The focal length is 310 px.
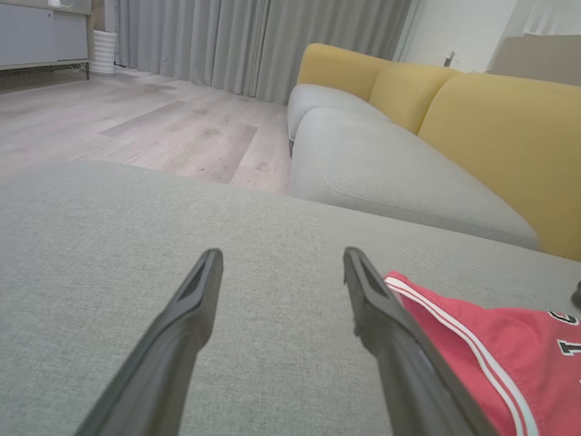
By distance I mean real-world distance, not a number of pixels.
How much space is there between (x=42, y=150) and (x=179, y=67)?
2.68 metres

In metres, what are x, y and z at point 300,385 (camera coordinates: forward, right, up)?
(0.194, 0.007, -0.110)

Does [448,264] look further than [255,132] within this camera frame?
No

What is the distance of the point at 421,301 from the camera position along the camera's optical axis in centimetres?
23.1

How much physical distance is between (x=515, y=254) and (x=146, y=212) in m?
0.52

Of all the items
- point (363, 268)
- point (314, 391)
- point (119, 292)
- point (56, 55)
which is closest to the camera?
point (363, 268)

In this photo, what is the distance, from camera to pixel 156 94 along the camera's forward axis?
8.457ft

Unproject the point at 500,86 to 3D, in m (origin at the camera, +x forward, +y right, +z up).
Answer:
(1.096, 0.743, 0.468)

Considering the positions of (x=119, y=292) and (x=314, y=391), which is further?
(x=119, y=292)

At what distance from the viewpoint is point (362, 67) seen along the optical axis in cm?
264.7

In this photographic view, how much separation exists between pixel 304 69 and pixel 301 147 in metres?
1.99

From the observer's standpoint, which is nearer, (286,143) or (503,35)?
(503,35)

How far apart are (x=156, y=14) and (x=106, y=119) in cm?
219.3

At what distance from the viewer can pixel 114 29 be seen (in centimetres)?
314.4

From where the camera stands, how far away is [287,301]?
0.25 m

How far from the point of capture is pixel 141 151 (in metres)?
1.45

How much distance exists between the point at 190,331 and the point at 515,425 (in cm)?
21.2

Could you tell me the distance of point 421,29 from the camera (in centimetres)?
274.7

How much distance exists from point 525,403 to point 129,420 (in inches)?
9.36

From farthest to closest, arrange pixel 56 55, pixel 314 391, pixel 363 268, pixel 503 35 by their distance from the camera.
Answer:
1. pixel 56 55
2. pixel 503 35
3. pixel 314 391
4. pixel 363 268

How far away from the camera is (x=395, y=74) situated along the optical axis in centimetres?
216.9

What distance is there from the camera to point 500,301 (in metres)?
0.32

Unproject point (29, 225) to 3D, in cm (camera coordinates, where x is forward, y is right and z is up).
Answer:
(27.4, -24.8, -0.7)
